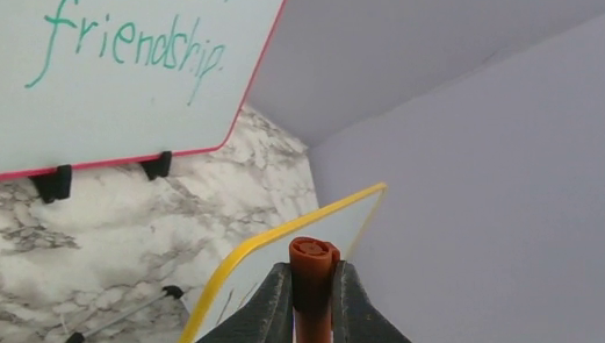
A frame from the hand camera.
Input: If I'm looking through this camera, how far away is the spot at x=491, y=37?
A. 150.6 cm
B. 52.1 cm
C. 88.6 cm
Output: C.
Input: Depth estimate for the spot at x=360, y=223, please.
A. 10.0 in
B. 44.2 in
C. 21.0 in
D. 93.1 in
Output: C.
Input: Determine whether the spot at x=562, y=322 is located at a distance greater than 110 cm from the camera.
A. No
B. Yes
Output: A.
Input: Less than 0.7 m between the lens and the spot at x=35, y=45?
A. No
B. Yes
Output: B.
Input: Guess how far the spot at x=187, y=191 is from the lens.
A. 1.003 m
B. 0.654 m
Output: B.
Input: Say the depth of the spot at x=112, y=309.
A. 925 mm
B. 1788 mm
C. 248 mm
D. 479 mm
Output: D.
